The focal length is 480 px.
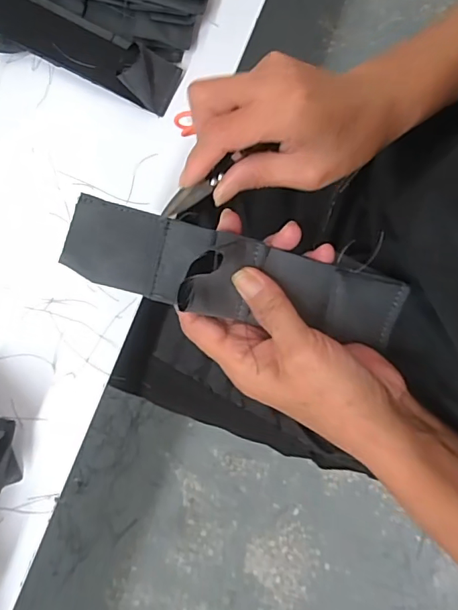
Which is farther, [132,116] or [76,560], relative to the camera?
[76,560]

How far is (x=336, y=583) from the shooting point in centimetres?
136.3

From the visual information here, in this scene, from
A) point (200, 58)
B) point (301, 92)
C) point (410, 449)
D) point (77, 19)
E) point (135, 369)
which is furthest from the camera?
point (135, 369)

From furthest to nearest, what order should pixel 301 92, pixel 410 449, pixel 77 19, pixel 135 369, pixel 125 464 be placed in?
pixel 125 464 > pixel 135 369 > pixel 77 19 > pixel 410 449 > pixel 301 92

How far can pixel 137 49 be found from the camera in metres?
0.337

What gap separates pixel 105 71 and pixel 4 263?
7.07 inches

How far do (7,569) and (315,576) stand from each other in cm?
108.1

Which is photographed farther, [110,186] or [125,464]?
[125,464]

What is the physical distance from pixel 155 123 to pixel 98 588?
1.145m

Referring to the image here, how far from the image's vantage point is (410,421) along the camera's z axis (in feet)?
0.912

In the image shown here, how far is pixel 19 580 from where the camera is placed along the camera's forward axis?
1.293ft

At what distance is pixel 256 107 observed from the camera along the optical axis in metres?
0.223

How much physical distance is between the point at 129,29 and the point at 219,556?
3.942ft

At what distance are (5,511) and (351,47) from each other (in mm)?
1281

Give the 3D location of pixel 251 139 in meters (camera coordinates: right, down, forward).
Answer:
(0.011, -0.083, 0.229)

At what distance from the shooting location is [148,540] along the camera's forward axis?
1.231m

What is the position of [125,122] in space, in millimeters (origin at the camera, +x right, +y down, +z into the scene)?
(-87, -156, 376)

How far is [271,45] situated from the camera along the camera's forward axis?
1.168 metres

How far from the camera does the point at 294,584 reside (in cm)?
132.7

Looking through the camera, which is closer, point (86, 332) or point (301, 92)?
point (301, 92)

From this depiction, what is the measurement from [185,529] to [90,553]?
0.215m

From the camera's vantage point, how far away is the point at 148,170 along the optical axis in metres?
0.384

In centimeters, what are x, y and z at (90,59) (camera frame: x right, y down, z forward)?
(-11.3, -20.3, 34.9)
